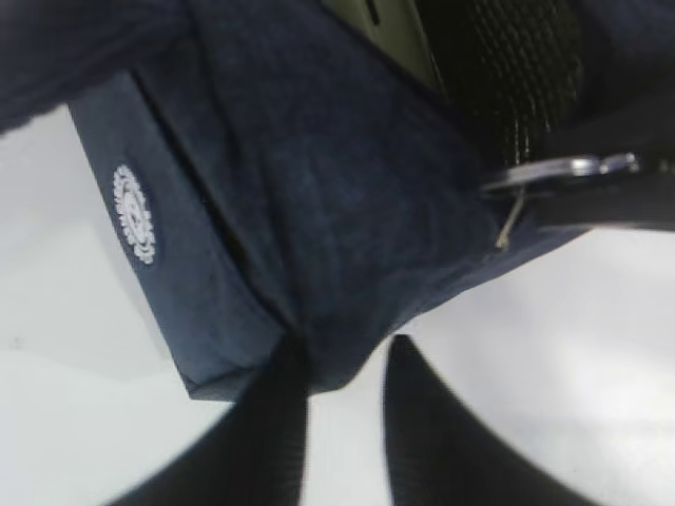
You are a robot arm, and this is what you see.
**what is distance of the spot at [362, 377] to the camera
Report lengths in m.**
It's roughly 0.259 m from the lens.

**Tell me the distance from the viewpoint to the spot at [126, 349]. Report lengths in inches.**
9.4 in.

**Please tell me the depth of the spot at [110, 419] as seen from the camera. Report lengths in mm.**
I'd estimate 231 mm.

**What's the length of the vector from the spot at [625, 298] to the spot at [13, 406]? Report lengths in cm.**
Estimated: 32.4 cm.

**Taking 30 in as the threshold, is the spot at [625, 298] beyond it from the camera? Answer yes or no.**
no

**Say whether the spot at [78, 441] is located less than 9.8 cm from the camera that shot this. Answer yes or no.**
no

